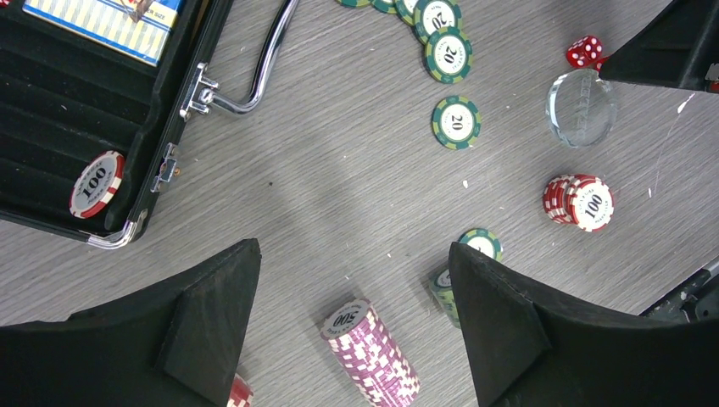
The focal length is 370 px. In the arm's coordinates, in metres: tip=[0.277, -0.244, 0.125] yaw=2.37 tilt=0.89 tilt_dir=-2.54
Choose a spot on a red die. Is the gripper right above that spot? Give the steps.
Red die: pixel (585, 50)
Spot straight below the gripper: (316, 230)
Offset right in the picture ≈ 0.205 m
Offset up in the picture ≈ 0.139 m
Picture right, in the arm's axes = (cos(yaw), sin(yaw)) = (cos(2.37), sin(2.37)) = (-0.717, 0.697)
Picture up, in the arm's axes = (-sin(yaw), cos(yaw)) = (-0.697, -0.717)
Move = offset right × picture right + offset up × picture up = 0.205 × (-0.717, 0.697) + 0.139 × (-0.697, -0.717) = (-0.244, 0.043) m
New position = tip + move = (0.277, -0.244) + (-0.244, 0.043) = (0.033, -0.201) m
Distance to move = √((-0.244)² + 0.043²) = 0.248 m
Lined up (within 0.02 m)? 0.248 ≥ 0.02, so no
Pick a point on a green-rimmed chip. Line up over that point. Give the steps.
Green-rimmed chip: pixel (448, 51)
Spot straight below the gripper: (316, 230)
Offset right in the picture ≈ 0.094 m
Offset up in the picture ≈ 0.130 m
Picture right, in the arm's axes = (cos(yaw), sin(yaw)) = (cos(2.37), sin(2.37)) = (-0.717, 0.697)
Picture up, in the arm's axes = (-sin(yaw), cos(yaw)) = (-0.697, -0.717)
Move = offset right × picture right + offset up × picture up = 0.094 × (-0.717, 0.697) + 0.130 × (-0.697, -0.717) = (-0.158, -0.028) m
New position = tip + move = (0.277, -0.244) + (-0.158, -0.028) = (0.119, -0.272) m
Distance to move = √((-0.158)² + (-0.028)²) = 0.160 m
Lined up already (within 0.02 m)? 0.160 ≥ 0.02, so no
